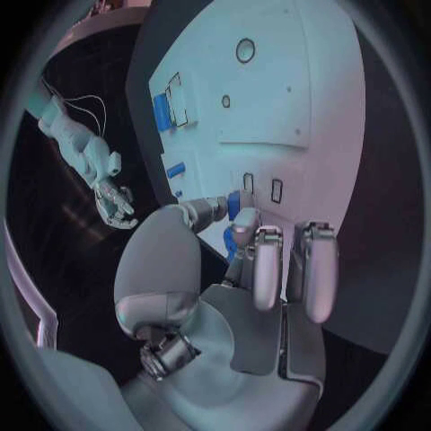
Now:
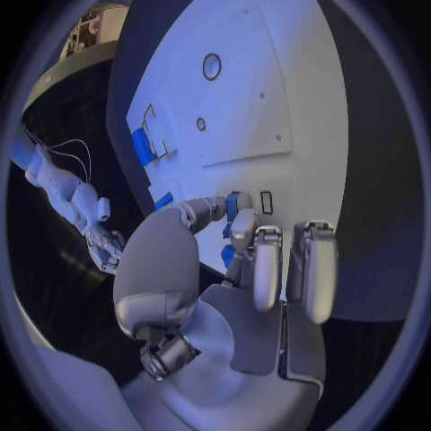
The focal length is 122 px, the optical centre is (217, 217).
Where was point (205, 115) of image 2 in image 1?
[231, 94]
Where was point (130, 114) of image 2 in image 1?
[153, 79]
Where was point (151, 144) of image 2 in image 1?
[171, 111]
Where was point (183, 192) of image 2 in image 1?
[197, 166]
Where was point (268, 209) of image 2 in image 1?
[276, 198]
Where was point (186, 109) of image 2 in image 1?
[213, 84]
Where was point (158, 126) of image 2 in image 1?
[182, 95]
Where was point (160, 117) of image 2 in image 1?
[185, 86]
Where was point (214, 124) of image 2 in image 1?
[239, 104]
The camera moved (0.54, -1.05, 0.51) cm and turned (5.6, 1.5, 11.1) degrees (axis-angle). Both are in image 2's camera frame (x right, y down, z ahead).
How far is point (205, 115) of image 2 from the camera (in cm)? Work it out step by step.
Same point in image 1: (231, 94)
Lens distortion: too large to triangulate
Estimated depth: about 11.3 cm
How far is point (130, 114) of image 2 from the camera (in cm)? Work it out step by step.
Same point in image 1: (153, 79)
Lens distortion: too large to triangulate
Estimated depth: about 20.2 cm
